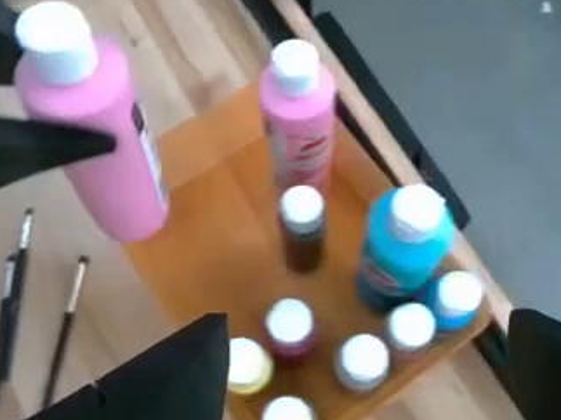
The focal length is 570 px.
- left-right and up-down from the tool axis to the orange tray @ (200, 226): Left: 11.5 centimetres, down: 10.3 centimetres.
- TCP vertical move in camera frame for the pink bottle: Up.
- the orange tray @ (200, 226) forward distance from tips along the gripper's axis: 34.4 centimetres.
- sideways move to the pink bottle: Left: 11.4 centimetres.
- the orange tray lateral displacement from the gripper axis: Left: 11.5 centimetres.
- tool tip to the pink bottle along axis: 15.3 centimetres.
